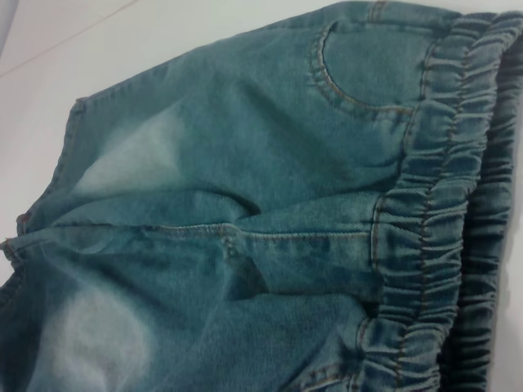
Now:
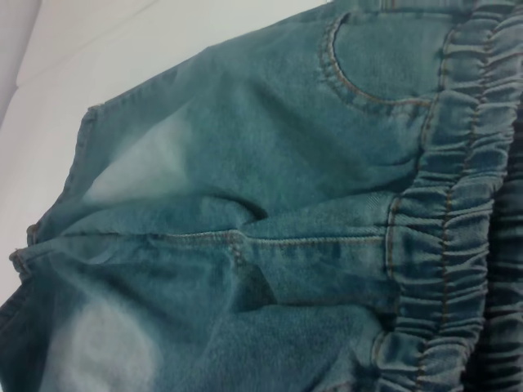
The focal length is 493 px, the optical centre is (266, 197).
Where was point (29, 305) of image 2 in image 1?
[20, 293]
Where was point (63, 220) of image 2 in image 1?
[53, 211]
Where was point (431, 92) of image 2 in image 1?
[413, 101]
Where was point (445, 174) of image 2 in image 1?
[425, 177]
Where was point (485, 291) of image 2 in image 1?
[459, 282]
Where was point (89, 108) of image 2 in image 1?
[77, 99]
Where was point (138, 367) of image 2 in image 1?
[133, 351]
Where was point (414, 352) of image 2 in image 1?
[396, 336]
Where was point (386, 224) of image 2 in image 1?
[371, 221]
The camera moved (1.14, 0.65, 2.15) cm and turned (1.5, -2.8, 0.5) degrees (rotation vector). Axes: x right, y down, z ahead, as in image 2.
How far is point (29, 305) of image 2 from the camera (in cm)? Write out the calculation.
In image 1: (20, 293)
Lens distortion: small
With the camera's turn undone = (20, 293) rotated by (-1.5, 2.8, -0.5) degrees = (49, 306)
Disparity in x = 49 - 29 = 20 px
Pixels from centre = 49 - 266 = -217 px
Depth = (focal length × move right - pixels from centre × move ahead) / disparity = (493 × 1.14 - (-217) × 2.15) / 20 = (562.02 - (-466.55)) / 20 = 1028.57 / 20 = 51.4 cm
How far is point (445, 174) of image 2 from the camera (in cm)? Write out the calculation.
In image 1: (425, 177)
Lens distortion: small
With the camera's turn undone = (425, 177) rotated by (-1.5, 2.8, -0.5) degrees = (452, 188)
Disparity in y = 188 - 174 = 14 px
Pixels from centre = 188 - 197 = -9 px
Depth = (focal length × move down - pixels from centre × move ahead) / disparity = (493 × 0.65 - (-9) × 2.15) / 14 = (320.45 - (-19.35)) / 14 = 339.8 / 14 = 24.3 cm
